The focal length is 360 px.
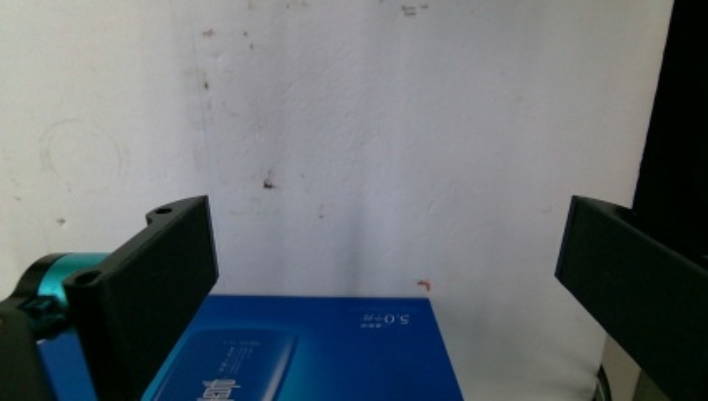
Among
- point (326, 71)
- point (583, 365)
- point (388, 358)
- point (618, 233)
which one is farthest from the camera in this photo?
point (583, 365)

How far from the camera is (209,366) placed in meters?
0.199

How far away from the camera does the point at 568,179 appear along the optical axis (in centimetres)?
25.2

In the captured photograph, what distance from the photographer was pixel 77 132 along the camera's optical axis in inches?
9.64

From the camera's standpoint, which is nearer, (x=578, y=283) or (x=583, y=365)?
(x=578, y=283)

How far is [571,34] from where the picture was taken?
0.228m

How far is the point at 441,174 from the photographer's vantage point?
25.1 cm

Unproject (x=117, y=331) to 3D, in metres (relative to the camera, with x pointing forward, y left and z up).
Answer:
(0.062, 0.041, -0.023)

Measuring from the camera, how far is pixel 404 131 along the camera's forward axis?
0.244 meters

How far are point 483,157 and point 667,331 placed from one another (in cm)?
19.0

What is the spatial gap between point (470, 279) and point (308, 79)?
0.607 feet

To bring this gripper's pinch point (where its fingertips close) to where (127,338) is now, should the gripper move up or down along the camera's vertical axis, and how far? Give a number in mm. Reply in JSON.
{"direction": "down", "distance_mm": 17}

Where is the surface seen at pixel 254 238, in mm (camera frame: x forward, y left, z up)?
(264, 73, -27)

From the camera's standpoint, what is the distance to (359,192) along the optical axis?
25.5 cm

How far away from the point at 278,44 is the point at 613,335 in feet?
0.735

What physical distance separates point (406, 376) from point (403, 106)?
164 mm

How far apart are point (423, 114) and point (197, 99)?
0.149 metres

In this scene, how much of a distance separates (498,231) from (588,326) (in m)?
0.113

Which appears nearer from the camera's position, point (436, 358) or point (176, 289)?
point (176, 289)

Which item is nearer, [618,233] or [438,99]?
[618,233]

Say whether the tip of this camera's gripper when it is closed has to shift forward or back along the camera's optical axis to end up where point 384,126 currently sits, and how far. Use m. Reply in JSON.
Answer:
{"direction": "forward", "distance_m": 0.129}

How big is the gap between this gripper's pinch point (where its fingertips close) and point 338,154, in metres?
0.141

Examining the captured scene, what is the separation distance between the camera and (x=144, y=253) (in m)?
0.070

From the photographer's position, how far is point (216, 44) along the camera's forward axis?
0.753ft

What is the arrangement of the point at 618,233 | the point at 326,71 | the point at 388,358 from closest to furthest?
the point at 618,233 → the point at 388,358 → the point at 326,71

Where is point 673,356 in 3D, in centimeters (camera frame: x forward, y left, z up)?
(6.8, -6.0, -2.9)

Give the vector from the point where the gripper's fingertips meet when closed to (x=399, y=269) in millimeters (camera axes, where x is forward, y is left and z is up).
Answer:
(157, -24, -44)
